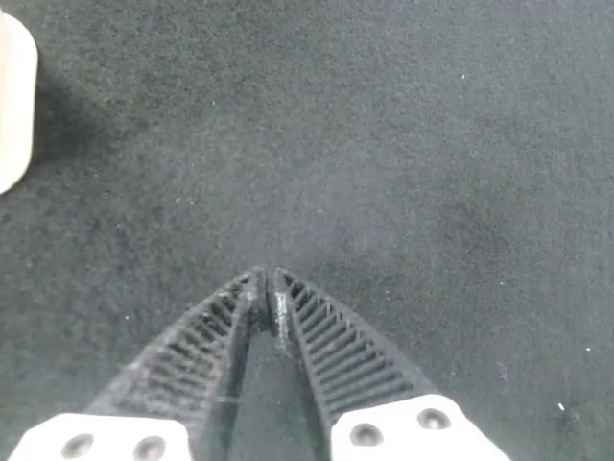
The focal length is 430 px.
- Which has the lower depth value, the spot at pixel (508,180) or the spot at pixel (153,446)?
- the spot at pixel (153,446)
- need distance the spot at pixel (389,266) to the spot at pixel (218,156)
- 8.0 centimetres
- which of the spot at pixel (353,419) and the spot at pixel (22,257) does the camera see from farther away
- the spot at pixel (22,257)
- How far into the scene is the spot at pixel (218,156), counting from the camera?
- 16.8 centimetres
